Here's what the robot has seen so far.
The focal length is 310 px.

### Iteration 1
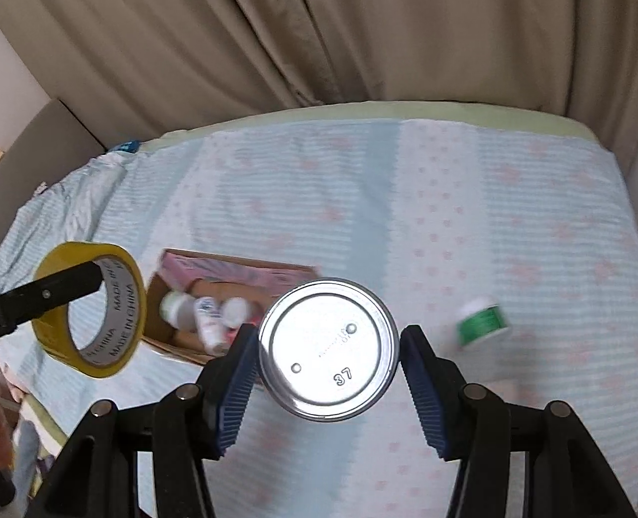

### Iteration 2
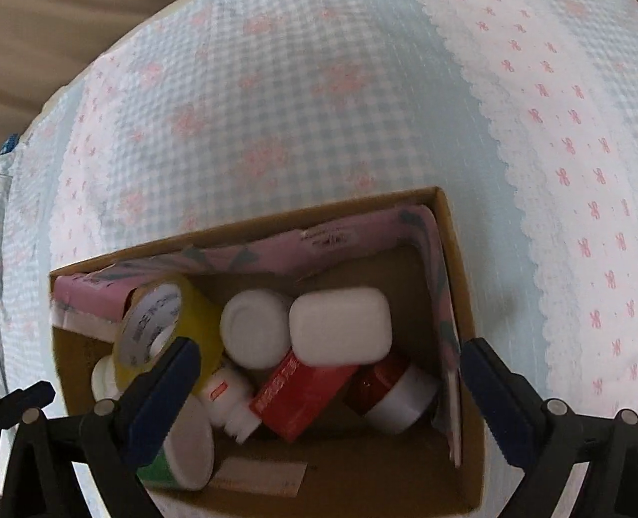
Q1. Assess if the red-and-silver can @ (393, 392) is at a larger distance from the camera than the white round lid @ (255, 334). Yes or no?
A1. No.

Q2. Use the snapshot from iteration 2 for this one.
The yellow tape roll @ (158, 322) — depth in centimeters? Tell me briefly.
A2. About 22.1cm.

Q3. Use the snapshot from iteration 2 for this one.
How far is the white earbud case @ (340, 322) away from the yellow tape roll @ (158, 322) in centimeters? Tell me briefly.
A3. They're about 15.4cm apart.

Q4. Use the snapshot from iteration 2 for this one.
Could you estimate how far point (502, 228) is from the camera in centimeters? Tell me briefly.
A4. It's about 19.8cm away.

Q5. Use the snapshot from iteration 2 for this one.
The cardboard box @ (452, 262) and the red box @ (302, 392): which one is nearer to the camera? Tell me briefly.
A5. The cardboard box, by the look of it.

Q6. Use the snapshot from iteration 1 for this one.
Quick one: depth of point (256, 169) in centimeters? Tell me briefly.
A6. I'd estimate 69.4cm.

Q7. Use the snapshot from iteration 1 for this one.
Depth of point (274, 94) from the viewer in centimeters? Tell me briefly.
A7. Depth: 80.7cm.

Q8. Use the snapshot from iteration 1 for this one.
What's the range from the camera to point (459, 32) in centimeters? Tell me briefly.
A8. Estimated at 46.7cm.

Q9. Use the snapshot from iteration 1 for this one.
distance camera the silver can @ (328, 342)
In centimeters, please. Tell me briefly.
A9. Maybe 9.6cm.

